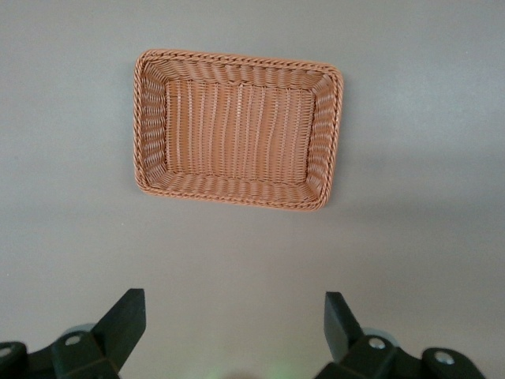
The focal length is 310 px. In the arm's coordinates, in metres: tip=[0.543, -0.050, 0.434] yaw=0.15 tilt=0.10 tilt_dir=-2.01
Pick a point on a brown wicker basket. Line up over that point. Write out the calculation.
Brown wicker basket: pixel (237, 125)
Where the gripper would land: (262, 187)
Error right in the image ≈ -0.044 m
Error up in the image ≈ 0.114 m
Image right, in the arm's axes = (cos(yaw), sin(yaw)) = (cos(0.15), sin(0.15)) = (0.989, 0.149)
Image up, in the arm's axes = (-sin(yaw), cos(yaw)) = (-0.149, 0.989)
Move = error right * image right + error up * image up = -0.044 * (0.989, 0.149) + 0.114 * (-0.149, 0.989) = (-0.061, 0.106) m
Target = tip + move = (0.543, -0.050) + (-0.061, 0.106) = (0.482, 0.056) m
Distance to move = sqrt((-0.061)^2 + 0.106^2) = 0.122 m
Lined up already (within 0.02 m)? 0.122 >= 0.02, so no
